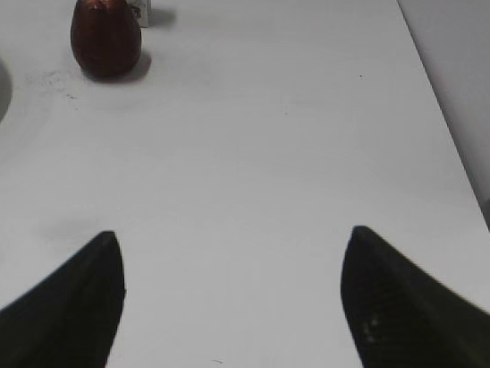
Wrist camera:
- The dark red apple @ (105, 33): how far in front of the fingers, along the direction the hand points?
- 35.5 cm
- How far should the hand move laterally to line up with the dark red apple @ (105, 33)?
- Left by 12.1 cm
- In the wrist camera's image, what's the vertical gap between the dark red apple @ (105, 33) and the gripper's pointing direction?
- Up by 1.9 cm
